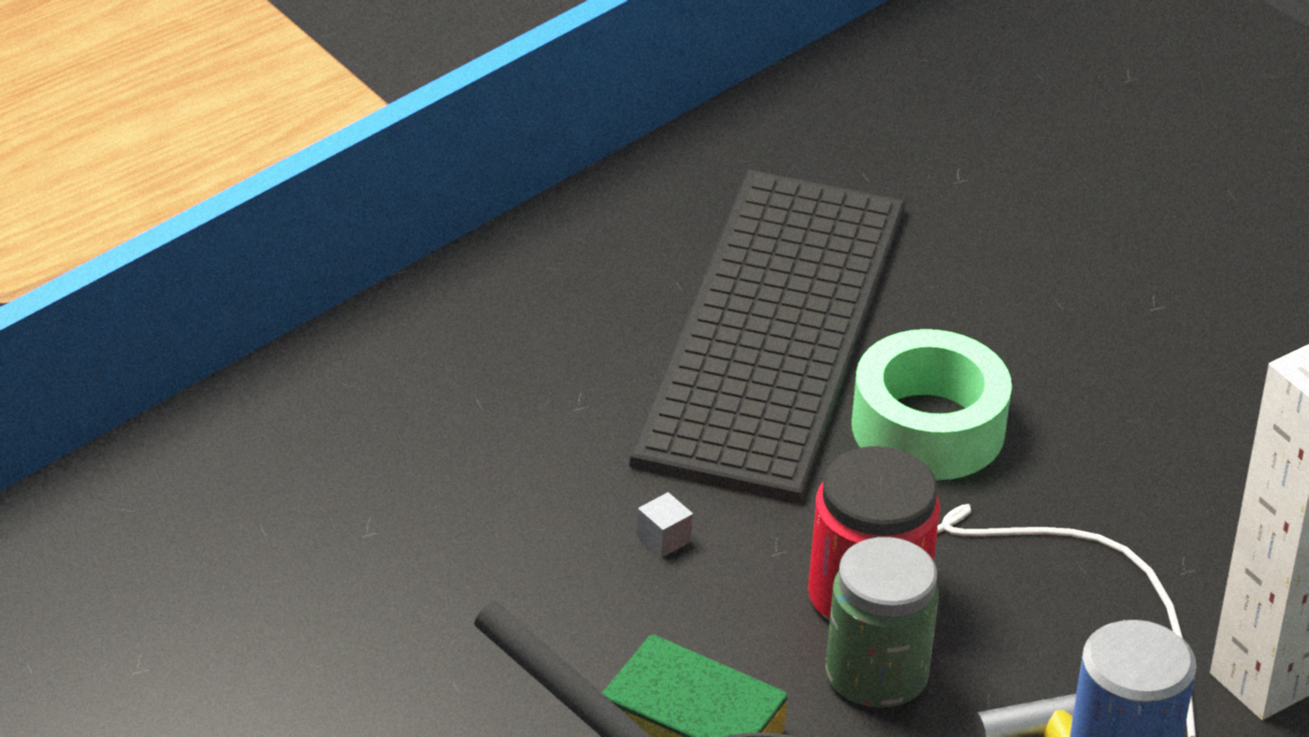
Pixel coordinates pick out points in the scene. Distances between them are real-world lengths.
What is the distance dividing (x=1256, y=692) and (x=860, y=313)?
1.565ft

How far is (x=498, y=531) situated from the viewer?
2.884 meters

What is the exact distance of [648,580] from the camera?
112.30 inches

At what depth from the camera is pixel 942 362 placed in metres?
2.994

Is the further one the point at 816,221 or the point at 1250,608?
the point at 816,221

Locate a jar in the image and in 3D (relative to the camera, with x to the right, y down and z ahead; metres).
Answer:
(882, 622), at (0.155, 0.173, 2.707)

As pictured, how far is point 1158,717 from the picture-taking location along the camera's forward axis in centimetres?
230.4

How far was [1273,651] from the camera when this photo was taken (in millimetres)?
2731

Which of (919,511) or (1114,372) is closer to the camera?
(919,511)

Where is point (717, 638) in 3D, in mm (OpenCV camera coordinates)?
(45, 190, 2811)

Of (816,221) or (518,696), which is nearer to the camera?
(518,696)

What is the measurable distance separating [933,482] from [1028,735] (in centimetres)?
18.9

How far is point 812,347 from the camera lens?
302.8 cm

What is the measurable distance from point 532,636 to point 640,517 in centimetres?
25.2

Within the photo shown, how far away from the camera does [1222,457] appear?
2.978m

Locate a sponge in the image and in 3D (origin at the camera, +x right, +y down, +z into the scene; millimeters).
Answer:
(693, 695), at (26, 223, 2716)

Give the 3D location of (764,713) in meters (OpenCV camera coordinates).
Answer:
(0.075, 0.234, 2.706)

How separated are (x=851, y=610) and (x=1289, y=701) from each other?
12.74 inches

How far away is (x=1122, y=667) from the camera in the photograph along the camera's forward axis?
7.567 ft
